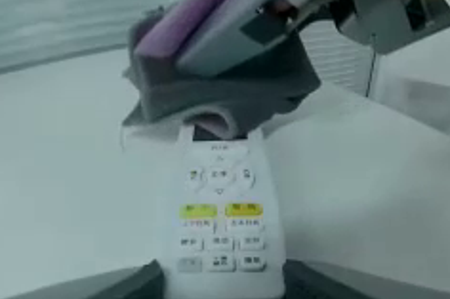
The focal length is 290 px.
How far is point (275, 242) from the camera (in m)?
0.10
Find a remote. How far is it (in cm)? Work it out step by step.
Pixel: (224, 218)
Edge pixels: (170, 217), (281, 223)
Size in pixels = sqrt((281 - 170)^2 + (223 - 217)^2) = 111 px
Physical size ≈ 4.3 cm
Depth = focal length * physical size / size in pixels = 290 * 4.3 / 111 = 11.2 cm
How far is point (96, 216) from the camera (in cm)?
14.5
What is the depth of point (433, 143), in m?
0.21
